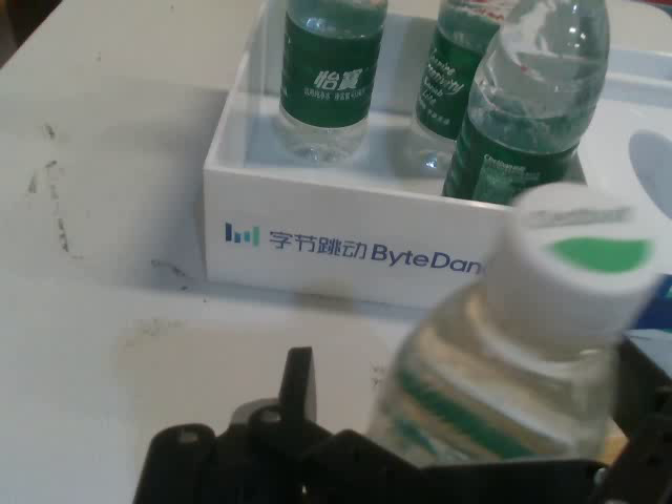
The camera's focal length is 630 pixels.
What's the camera's distance to the spot at pixel x=191, y=80 (centimetres)? Answer in JSON.
=> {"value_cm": 48.9}
Can you tell me which is farther away, the spot at pixel x=107, y=331 or the spot at pixel x=307, y=143? Answer in JSON.
=> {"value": "spot at pixel x=307, y=143"}
Find the distance between the spot at pixel x=478, y=255 and the camera. (in centimetres) Answer in JSON.
=> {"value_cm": 32.8}
